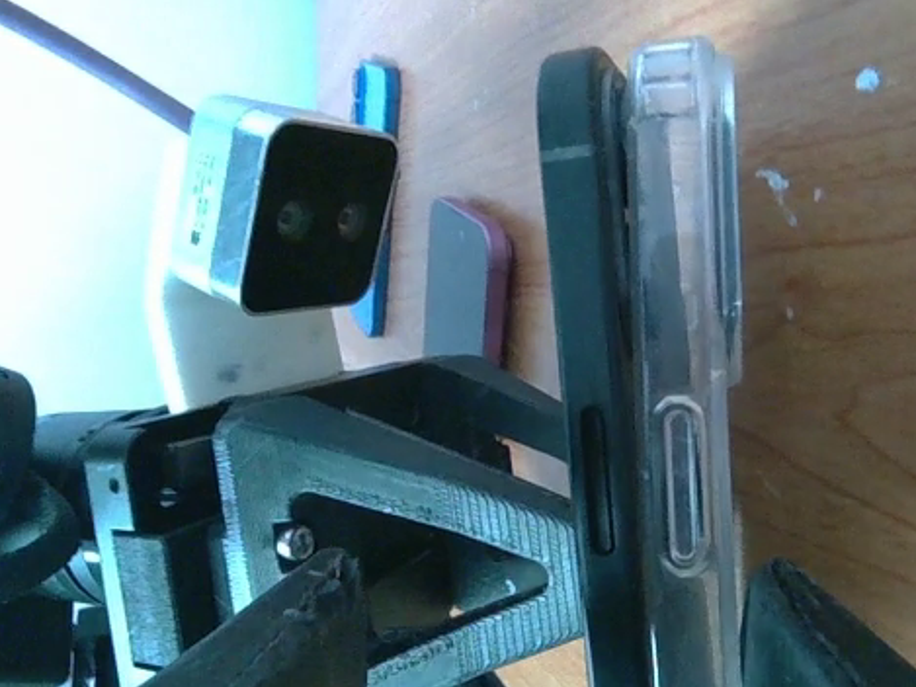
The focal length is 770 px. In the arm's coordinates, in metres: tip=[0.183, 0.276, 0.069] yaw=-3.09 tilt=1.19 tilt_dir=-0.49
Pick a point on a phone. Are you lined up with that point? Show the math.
Phone: pixel (471, 248)
Where the gripper would land if lowered straight down: (592, 579)
Offset right in the image ~ -0.163 m
Offset up in the image ~ 0.061 m
Image right, in the arm's axes = (cos(yaw), sin(yaw)) = (cos(-3.09), sin(-3.09)) = (-0.999, -0.052)
Image up, in the arm's axes = (-sin(yaw), cos(yaw)) = (0.052, -0.999)
Move = offset right * image right + offset up * image up = -0.163 * (-0.999, -0.052) + 0.061 * (0.052, -0.999) = (0.166, -0.052) m
New position = tip + move = (0.183, 0.276) + (0.166, -0.052) = (0.349, 0.224) m
Distance to move = sqrt(0.166**2 + (-0.052)**2) = 0.174 m
Lined up (within 0.02 m)? 0.174 >= 0.02, so no
